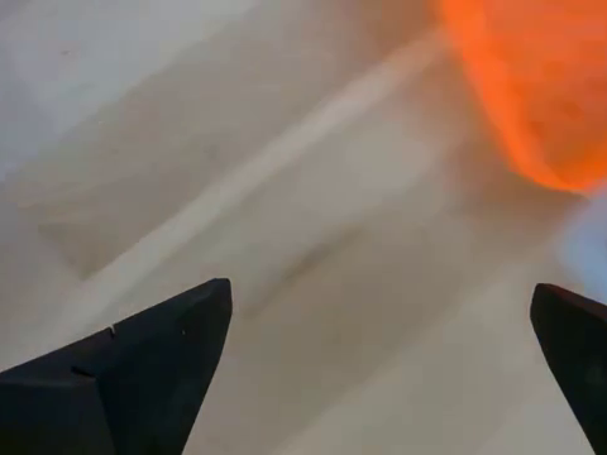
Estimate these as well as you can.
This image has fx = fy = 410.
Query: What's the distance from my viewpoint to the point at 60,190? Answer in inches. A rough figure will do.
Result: 6
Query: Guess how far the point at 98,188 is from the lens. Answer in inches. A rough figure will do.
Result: 6
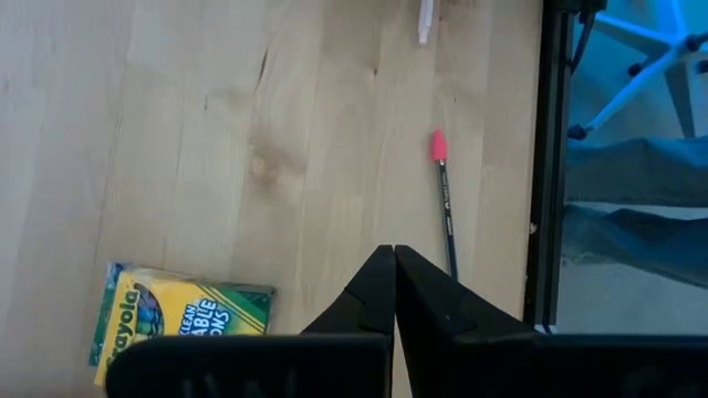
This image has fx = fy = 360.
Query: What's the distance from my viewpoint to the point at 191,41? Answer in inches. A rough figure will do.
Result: 11
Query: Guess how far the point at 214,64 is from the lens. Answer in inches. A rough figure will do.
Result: 11
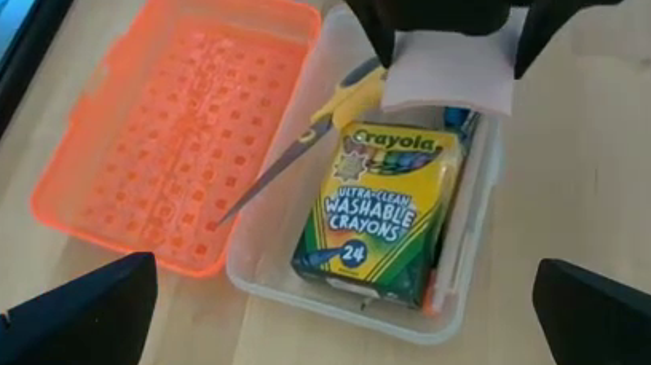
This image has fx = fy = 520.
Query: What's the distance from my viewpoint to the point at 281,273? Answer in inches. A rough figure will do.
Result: 13
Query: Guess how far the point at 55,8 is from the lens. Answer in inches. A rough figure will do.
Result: 18
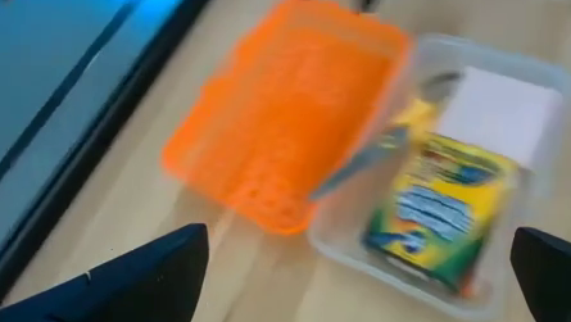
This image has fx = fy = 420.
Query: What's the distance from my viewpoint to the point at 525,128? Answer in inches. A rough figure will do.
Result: 12
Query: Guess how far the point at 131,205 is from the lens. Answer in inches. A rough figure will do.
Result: 15
